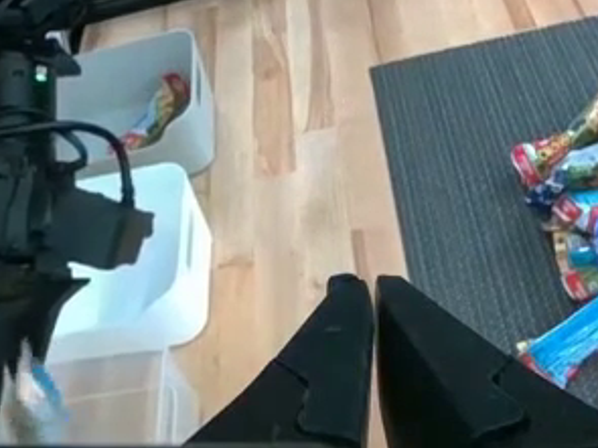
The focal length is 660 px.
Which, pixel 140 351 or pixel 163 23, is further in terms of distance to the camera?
pixel 163 23

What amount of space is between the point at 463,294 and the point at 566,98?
22.6 cm

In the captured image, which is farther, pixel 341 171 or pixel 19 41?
pixel 341 171

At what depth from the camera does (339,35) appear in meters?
0.742

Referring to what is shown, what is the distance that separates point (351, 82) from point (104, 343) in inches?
14.16

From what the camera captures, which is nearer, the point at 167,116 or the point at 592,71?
the point at 592,71

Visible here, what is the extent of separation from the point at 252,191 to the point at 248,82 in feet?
0.527

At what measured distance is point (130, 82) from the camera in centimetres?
71.5

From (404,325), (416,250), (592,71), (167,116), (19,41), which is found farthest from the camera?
(167,116)

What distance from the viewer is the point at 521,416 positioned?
62 mm

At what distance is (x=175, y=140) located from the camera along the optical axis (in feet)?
2.050

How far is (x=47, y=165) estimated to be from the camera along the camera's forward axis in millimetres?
381

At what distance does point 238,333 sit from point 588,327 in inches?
10.63

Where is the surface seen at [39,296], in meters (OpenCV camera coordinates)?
(-0.153, 0.043, 0.397)

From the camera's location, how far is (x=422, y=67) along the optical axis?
67.7 cm

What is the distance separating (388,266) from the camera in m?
0.552

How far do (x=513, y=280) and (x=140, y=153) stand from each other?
0.353 m

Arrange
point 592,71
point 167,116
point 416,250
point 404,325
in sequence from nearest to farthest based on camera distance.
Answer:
1. point 404,325
2. point 416,250
3. point 592,71
4. point 167,116

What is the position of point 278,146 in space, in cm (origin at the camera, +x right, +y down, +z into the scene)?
(-2.0, -7.8, 66.4)

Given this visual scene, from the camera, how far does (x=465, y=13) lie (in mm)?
709

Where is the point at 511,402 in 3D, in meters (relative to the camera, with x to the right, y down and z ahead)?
(0.021, 0.017, 0.065)

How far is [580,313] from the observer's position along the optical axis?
45.4 cm

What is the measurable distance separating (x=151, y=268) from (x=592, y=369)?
1.233 feet
